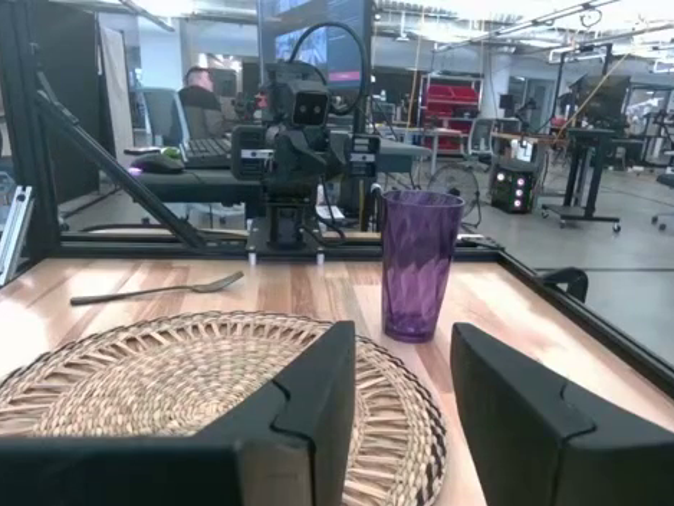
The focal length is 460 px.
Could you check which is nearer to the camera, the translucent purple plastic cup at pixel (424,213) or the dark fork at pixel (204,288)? The translucent purple plastic cup
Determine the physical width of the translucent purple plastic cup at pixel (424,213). 6.9 centimeters
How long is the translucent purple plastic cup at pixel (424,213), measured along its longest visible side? 16.5 centimeters
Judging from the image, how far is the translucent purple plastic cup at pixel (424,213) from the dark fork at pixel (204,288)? 32.8 centimeters
